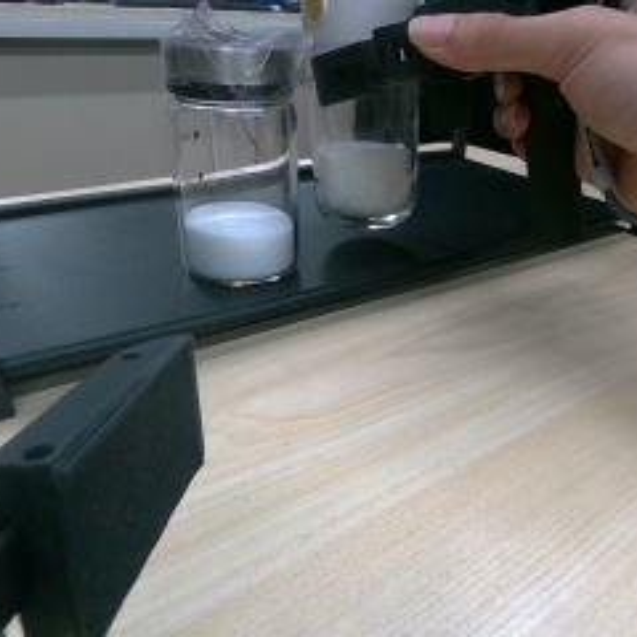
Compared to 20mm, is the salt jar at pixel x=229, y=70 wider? yes
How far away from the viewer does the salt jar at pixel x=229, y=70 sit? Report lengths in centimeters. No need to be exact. around 23cm
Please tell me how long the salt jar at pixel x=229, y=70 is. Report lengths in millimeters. around 110mm
